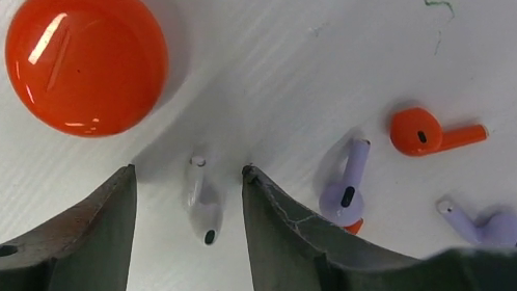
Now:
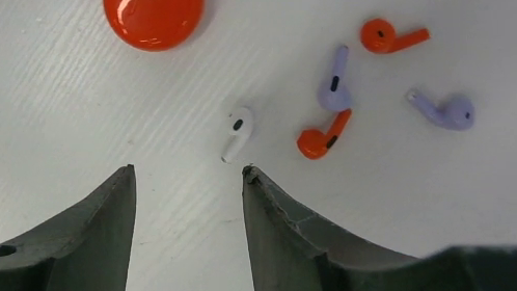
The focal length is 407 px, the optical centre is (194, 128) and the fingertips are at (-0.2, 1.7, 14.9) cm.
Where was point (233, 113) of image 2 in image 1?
[203, 223]
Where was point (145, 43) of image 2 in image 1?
[73, 126]
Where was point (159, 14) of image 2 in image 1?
[94, 92]
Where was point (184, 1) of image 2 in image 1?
[133, 71]
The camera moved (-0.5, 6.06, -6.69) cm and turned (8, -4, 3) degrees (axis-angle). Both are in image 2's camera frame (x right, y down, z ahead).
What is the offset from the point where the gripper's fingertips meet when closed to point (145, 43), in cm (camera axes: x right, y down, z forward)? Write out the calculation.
In image 1: (73, 126)
Lens distortion: small
Without the rotation = (73, 126) rotated by (-8, 4, -3) degrees = (104, 188)
Disparity in y = 188 - 43 = 145 px
Pixels from centre = 188 - 128 = 60 px
Depth = (focal length · move down - pixels from centre · move ahead) / disparity = (407 · 6.06 - 60 · (-6.69)) / 145 = (2466.42 - (-401.4)) / 145 = 2867.82 / 145 = 19.8 cm
Right of the camera = (x - centre x) · depth / focal length = (145 - 194) · 19.8 / 407 = -2.4 cm
Down from the camera = (y - centre y) · depth / focal length = (43 - 128) · 19.8 / 407 = -4.1 cm
From the fingertips = (right, down, depth) - fingertips = (-2.4, -4.1, 19.8) - (-0.2, 1.7, 14.9) = (-2.2, -5.8, 4.9) cm
Would the fingertips close on that exact spot? no
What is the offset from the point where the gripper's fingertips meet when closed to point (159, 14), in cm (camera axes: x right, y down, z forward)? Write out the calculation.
In image 1: (94, 92)
Lens distortion: small
Without the rotation = (94, 92) rotated by (-8, 4, -3) degrees = (124, 154)
Disparity in y = 154 - 14 = 140 px
Pixels from centre = 154 - 128 = 26 px
Depth = (focal length · move down - pixels from centre · move ahead) / disparity = (407 · 6.06 - 26 · (-6.69)) / 140 = (2466.42 - (-173.94)) / 140 = 2640.36 / 140 = 18.9 cm
Right of the camera = (x - centre x) · depth / focal length = (159 - 194) · 18.9 / 407 = -1.6 cm
Down from the camera = (y - centre y) · depth / focal length = (14 - 128) · 18.9 / 407 = -5.3 cm
From the fingertips = (right, down, depth) - fingertips = (-1.6, -5.3, 18.9) - (-0.2, 1.7, 14.9) = (-1.4, -7.0, 4.0) cm
Would the fingertips close on that exact spot? no
